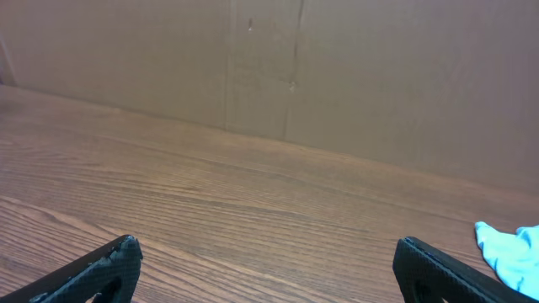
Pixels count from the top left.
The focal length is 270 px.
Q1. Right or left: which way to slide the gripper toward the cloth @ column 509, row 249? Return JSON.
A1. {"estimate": "right"}

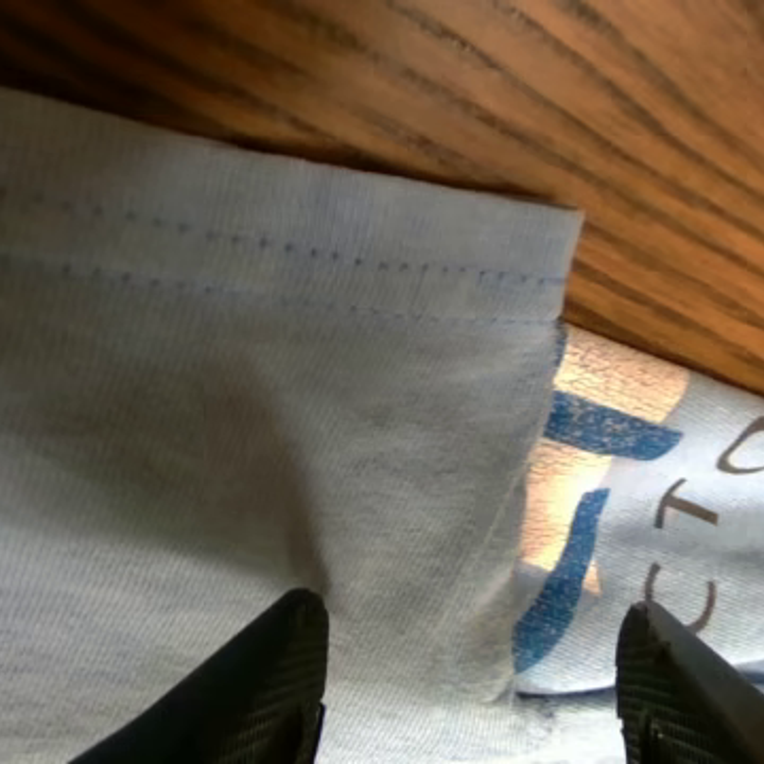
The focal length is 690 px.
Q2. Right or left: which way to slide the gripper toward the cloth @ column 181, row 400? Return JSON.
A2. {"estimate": "left"}

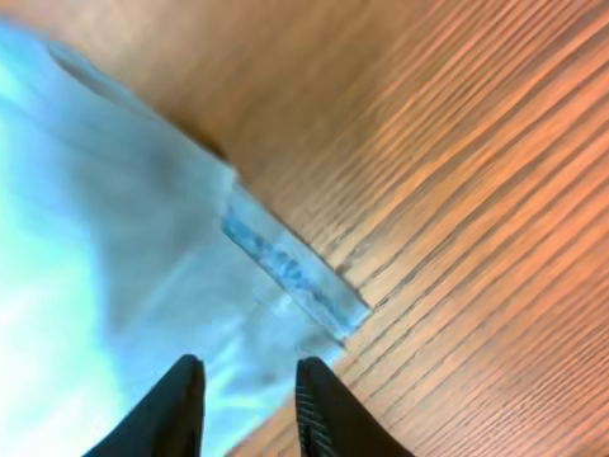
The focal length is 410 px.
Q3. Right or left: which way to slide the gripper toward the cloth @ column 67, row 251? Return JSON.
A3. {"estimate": "left"}

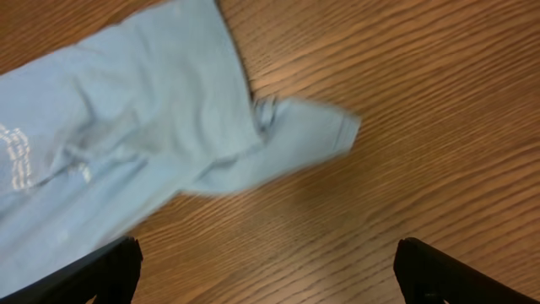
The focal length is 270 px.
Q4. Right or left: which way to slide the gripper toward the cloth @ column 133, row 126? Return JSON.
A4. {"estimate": "left"}

